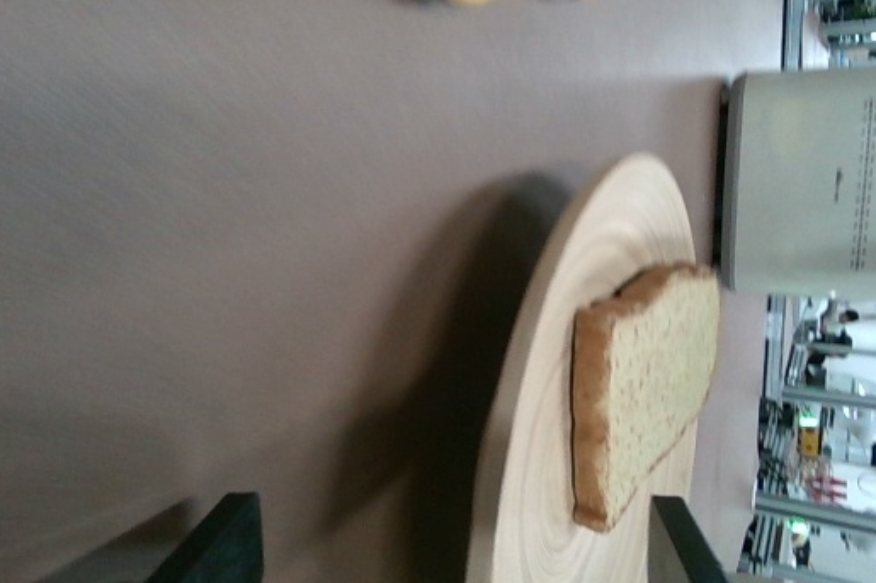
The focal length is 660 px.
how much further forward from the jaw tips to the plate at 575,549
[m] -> That'd be 0.11m.
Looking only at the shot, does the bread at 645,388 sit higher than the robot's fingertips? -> Yes.
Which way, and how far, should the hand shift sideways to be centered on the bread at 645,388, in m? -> About 0.08m to the right.
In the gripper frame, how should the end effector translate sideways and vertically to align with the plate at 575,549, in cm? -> Move the gripper 4cm to the right and 6cm down.
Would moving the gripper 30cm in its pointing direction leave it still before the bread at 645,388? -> no
